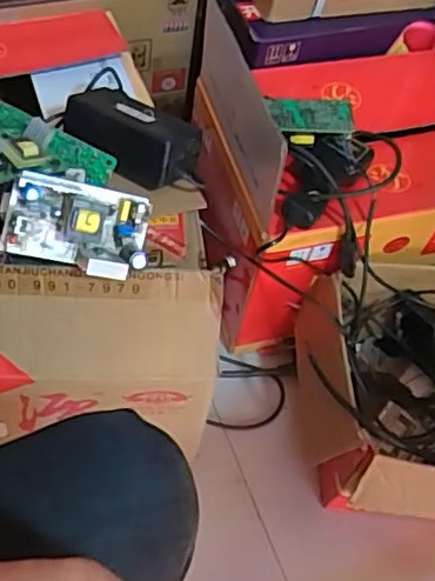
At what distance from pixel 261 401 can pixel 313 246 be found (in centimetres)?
25.3

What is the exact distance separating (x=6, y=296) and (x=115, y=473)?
0.923 ft

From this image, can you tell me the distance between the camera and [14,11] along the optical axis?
912mm

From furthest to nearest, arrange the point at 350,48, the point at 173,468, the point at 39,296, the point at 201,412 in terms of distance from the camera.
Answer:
the point at 350,48
the point at 201,412
the point at 39,296
the point at 173,468

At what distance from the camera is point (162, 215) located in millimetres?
743

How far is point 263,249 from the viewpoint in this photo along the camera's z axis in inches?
29.98

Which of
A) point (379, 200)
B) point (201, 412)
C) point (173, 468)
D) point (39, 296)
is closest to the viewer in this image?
point (173, 468)

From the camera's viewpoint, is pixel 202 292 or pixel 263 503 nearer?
pixel 202 292

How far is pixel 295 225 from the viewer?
2.540 feet

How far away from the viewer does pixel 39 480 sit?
1.250 feet

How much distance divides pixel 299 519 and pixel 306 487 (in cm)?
4.1

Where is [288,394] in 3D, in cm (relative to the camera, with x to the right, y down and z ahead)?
(9.6, 14.1, 97.1)

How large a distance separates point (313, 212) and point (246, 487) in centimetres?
37.2

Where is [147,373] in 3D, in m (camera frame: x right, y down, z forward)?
(-0.066, 0.076, 0.644)

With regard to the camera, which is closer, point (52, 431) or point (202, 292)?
point (52, 431)

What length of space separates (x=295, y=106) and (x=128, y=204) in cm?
31.6

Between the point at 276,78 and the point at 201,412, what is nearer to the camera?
the point at 201,412

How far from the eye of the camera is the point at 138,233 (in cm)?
60.3

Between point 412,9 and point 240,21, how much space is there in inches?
9.75

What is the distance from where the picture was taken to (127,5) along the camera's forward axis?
3.222ft

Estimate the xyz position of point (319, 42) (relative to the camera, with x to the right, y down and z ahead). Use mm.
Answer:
(141, -343, 927)

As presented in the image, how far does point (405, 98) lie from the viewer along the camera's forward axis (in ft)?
3.33

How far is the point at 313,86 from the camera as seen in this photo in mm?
970
